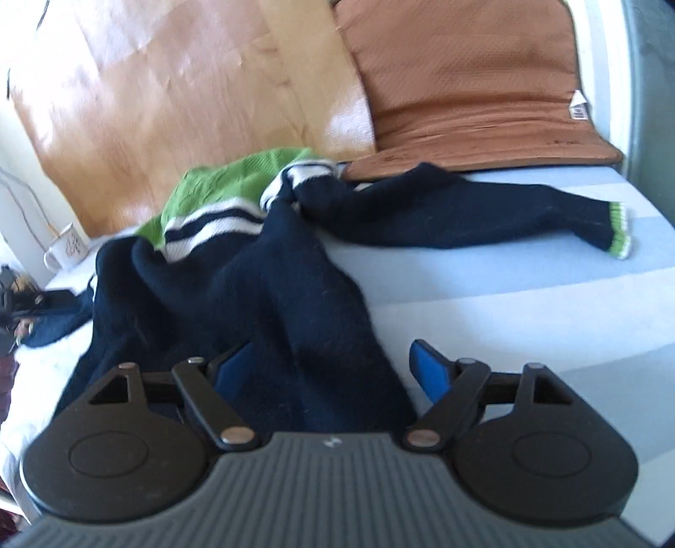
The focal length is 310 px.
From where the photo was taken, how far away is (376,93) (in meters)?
0.330

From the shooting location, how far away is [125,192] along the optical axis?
0.492 m

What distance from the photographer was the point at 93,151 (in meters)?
0.440

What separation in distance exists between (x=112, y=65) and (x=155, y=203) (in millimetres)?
272

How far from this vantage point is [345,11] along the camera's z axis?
0.886 ft

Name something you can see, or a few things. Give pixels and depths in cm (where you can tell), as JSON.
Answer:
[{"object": "small navy sweater", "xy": [236, 287]}, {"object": "green cuff", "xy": [620, 229]}, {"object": "brown cushion", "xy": [472, 80], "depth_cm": 29.2}, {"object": "light blue striped sheet", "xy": [527, 304]}, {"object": "wooden board", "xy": [168, 84], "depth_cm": 36.1}, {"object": "white mug", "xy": [68, 250], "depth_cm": 49.3}]

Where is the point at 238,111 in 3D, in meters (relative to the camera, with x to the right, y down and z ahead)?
(-0.128, -0.225, 0.384)

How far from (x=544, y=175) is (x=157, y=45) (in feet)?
1.698

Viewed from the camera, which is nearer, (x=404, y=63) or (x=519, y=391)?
(x=519, y=391)

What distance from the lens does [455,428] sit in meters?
0.058

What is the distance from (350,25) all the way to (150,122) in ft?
1.112

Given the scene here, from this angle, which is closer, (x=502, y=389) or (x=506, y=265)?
(x=502, y=389)

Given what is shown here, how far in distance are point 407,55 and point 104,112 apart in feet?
1.623

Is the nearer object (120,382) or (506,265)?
(120,382)

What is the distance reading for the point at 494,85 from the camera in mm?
292

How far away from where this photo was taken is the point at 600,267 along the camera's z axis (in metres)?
0.147

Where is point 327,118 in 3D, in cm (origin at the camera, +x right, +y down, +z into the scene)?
(-0.4, -19.7, 36.9)

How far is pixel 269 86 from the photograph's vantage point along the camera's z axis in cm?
35.5
